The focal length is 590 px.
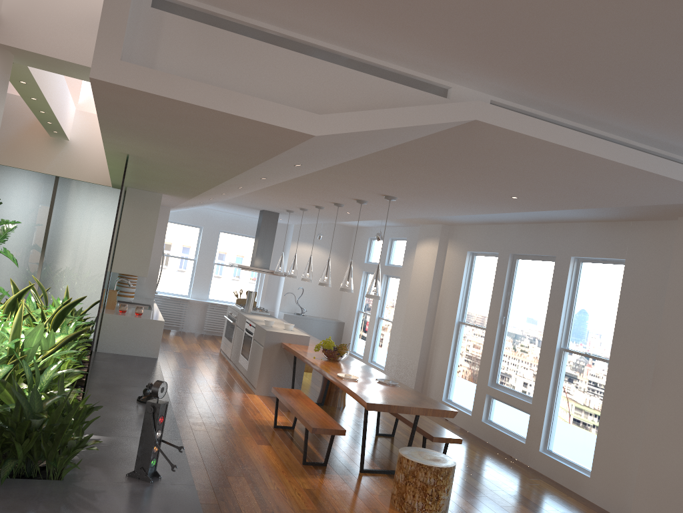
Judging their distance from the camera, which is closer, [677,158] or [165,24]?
[165,24]

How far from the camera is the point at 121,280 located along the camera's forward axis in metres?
7.91

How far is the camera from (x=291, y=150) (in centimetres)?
291

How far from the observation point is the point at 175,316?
465 inches

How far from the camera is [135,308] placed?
25.2 feet

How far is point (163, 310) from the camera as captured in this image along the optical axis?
38.8ft

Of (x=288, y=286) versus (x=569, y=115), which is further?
(x=288, y=286)

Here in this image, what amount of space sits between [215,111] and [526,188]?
8.26ft

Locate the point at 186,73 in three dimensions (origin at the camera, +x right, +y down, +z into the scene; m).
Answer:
(-0.63, -0.74, 2.39)

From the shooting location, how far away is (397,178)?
15.0 feet

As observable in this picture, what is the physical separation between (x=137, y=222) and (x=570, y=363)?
504 centimetres

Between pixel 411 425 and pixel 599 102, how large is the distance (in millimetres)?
3976

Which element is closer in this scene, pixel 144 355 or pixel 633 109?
pixel 633 109

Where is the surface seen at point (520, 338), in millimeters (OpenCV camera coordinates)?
(2145, 987, 7086)

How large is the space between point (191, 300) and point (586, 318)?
25.9 feet

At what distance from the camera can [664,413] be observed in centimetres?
492

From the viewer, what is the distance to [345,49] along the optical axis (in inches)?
103

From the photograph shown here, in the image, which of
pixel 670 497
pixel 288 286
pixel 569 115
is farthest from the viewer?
pixel 288 286

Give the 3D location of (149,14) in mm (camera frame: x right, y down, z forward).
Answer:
(-756, -953, 2331)

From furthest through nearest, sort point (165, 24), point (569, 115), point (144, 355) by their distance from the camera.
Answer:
point (144, 355)
point (569, 115)
point (165, 24)

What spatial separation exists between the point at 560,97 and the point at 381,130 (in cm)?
87

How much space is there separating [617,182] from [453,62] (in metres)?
1.50

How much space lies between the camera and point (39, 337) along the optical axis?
13.6 feet
